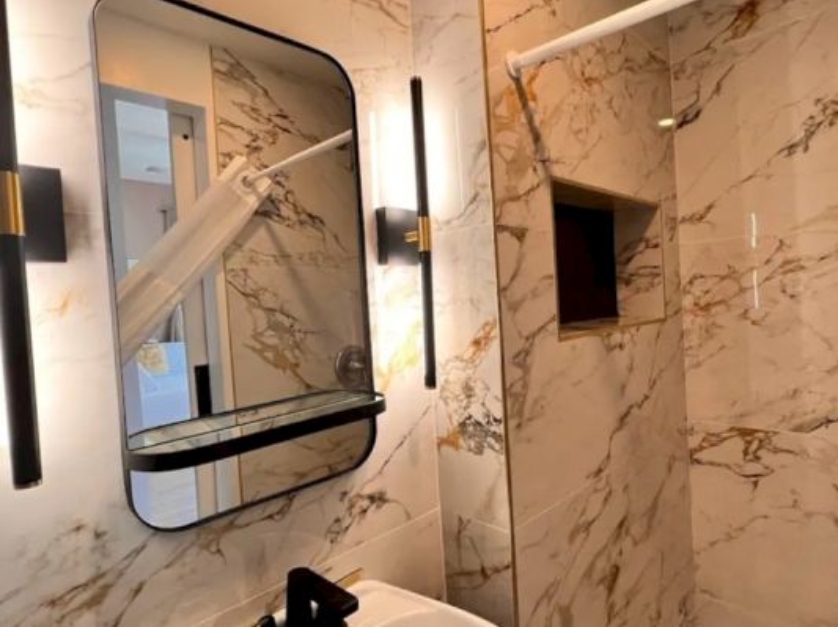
Please determine whether the vertical light fixture at (425, 228) is closer to the camera than the point at (62, 324). No
How far back from the lens is the point at (816, 241)? Roughly is fine. Approximately 148 cm.
Give me the range from the camera to the point at (269, 333). Roughly is fine. Roughly 103 cm from the viewpoint.
is the black wall sconce at (414, 231) further away than 200 cm from cam No
the depth at the point at (530, 425)? Roughly is fine. I'd estimate 119 cm.
